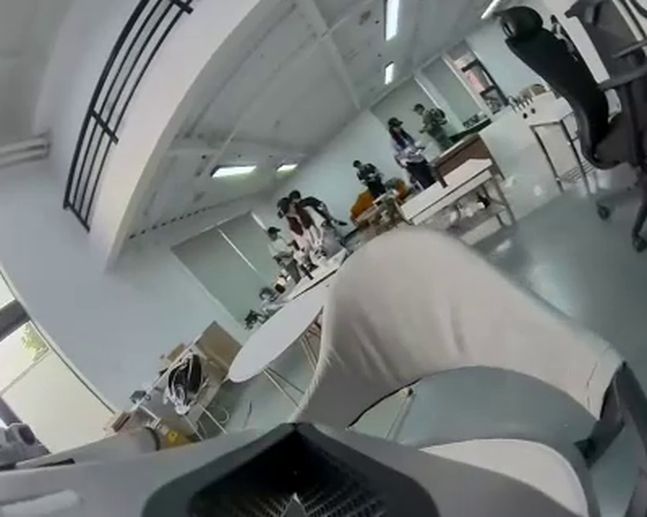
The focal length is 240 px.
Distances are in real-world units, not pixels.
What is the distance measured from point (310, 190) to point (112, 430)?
5943mm

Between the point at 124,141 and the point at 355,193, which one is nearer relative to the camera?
the point at 124,141

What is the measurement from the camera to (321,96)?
13.970 feet

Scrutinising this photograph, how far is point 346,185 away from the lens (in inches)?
235.37

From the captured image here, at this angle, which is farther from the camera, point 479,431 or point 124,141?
point 124,141

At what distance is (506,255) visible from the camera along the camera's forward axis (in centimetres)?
140.2

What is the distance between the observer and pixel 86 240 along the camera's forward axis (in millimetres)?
2676

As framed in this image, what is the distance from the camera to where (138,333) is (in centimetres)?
263.9

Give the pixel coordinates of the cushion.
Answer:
(521,461)

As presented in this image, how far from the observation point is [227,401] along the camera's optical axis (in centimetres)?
226.3

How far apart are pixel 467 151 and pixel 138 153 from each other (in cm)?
375.3

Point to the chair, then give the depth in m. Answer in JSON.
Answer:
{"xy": [438, 310], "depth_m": 0.372}

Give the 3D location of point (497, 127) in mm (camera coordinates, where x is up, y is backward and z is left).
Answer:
(2204, -3429, -2778)

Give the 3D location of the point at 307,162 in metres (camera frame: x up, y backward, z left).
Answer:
(2.332, -5.909, 0.371)

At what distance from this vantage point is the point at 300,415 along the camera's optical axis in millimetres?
383

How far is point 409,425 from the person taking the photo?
835mm

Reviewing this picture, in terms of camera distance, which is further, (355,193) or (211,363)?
(355,193)

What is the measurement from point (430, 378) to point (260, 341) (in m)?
0.79

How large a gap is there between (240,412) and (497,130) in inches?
205.51
